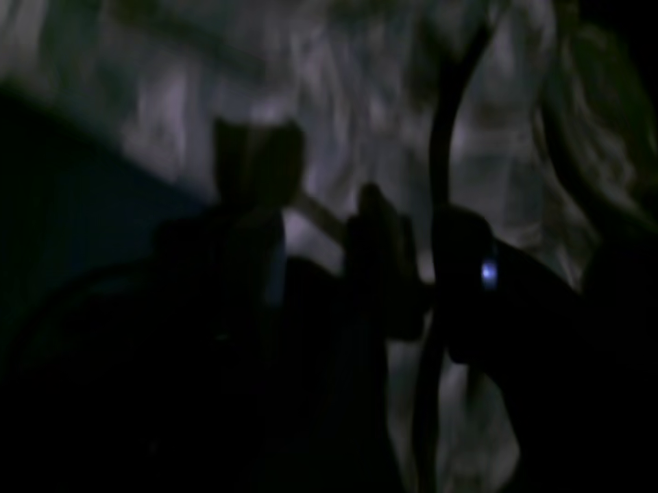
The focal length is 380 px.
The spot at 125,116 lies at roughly 0.136m from the camera.
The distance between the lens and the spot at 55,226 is 0.137m.
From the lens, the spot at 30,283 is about 0.136m away.
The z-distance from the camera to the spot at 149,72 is 0.139m.
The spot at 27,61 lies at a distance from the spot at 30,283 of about 0.075m.
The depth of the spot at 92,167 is 0.136m.
